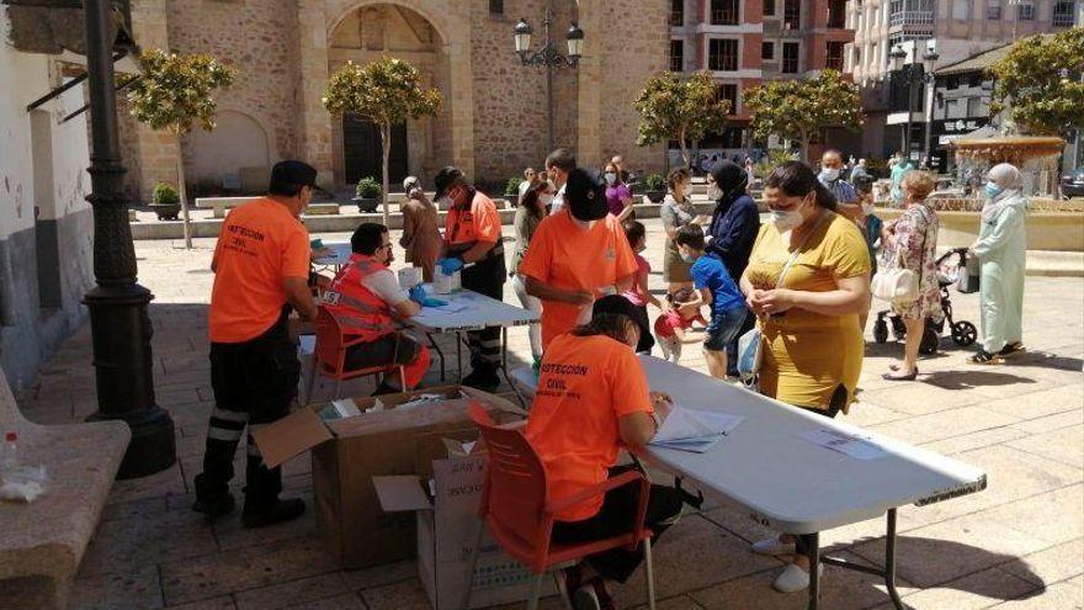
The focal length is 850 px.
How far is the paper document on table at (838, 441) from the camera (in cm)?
306.4
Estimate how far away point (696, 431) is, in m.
3.104
